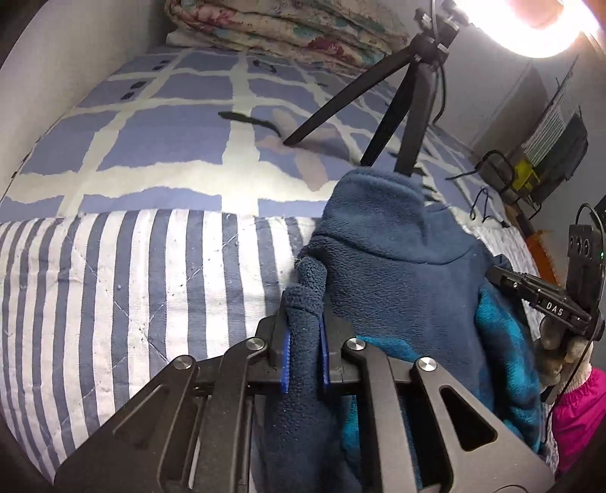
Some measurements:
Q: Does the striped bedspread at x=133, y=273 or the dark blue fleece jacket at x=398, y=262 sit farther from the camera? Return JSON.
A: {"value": "dark blue fleece jacket"}
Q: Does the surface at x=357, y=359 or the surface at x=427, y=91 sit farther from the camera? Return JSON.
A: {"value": "surface at x=427, y=91"}
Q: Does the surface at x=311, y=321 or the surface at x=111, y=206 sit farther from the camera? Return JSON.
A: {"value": "surface at x=111, y=206"}
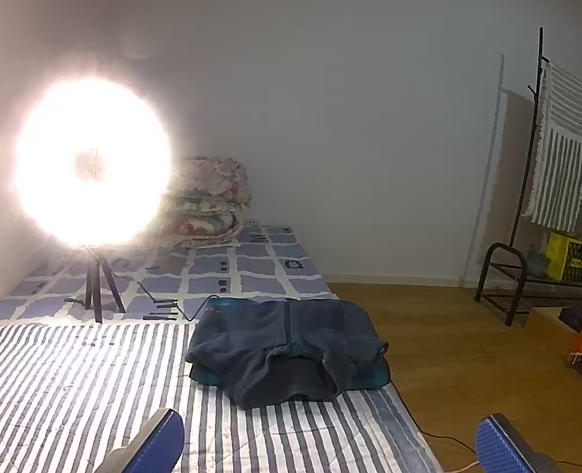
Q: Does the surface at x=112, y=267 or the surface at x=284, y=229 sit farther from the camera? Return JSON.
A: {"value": "surface at x=284, y=229"}
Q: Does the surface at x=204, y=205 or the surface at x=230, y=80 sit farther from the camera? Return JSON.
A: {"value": "surface at x=230, y=80"}
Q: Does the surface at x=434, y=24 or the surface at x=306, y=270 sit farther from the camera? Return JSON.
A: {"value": "surface at x=434, y=24"}
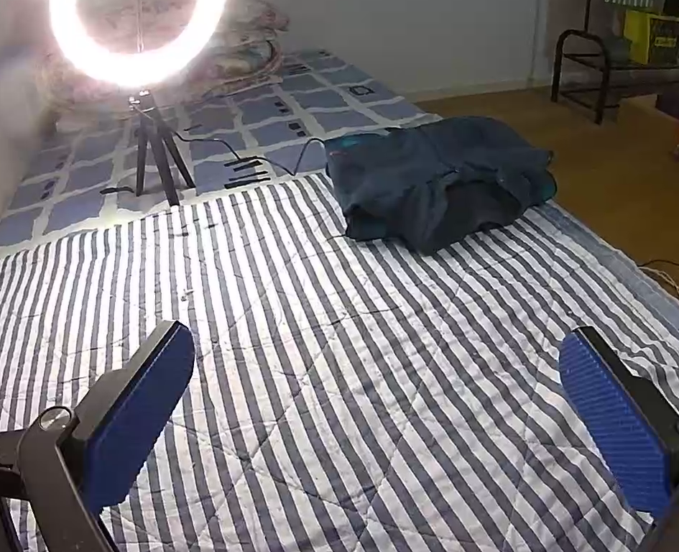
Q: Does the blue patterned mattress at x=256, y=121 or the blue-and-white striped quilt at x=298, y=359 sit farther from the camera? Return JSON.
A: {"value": "blue patterned mattress"}
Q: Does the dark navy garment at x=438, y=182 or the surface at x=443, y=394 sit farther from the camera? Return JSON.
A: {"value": "dark navy garment at x=438, y=182"}
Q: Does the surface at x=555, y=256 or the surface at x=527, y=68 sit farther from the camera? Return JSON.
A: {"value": "surface at x=527, y=68"}
